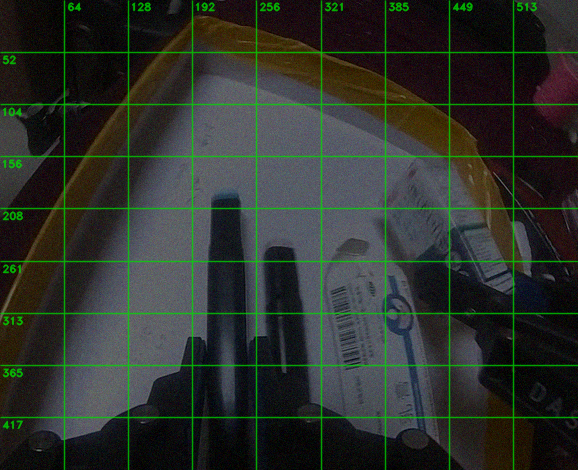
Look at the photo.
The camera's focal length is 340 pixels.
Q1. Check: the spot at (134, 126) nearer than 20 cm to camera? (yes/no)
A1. Yes.

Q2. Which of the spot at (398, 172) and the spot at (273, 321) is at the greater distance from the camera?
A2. Probably the spot at (398, 172).

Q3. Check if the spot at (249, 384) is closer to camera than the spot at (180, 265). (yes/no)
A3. Yes.

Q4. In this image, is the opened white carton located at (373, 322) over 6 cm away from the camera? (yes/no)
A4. Yes.

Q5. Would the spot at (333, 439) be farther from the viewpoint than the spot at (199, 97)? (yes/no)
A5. No.

